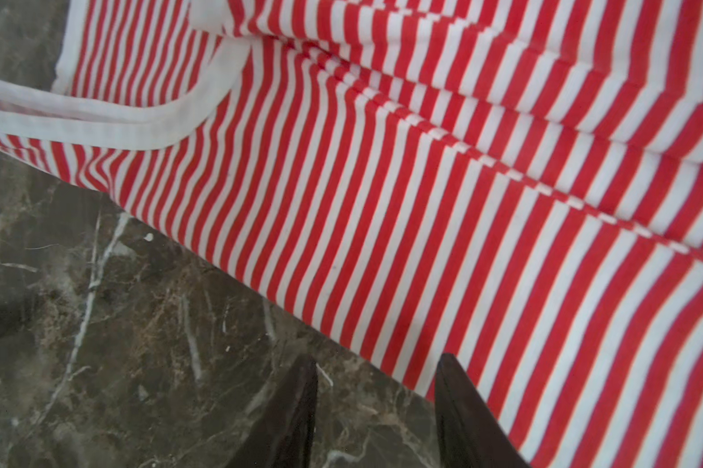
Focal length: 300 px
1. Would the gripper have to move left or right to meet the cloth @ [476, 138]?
Right.
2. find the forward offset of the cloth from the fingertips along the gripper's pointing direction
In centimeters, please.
Approx. 4.3 centimeters.
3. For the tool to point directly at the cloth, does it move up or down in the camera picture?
Up.
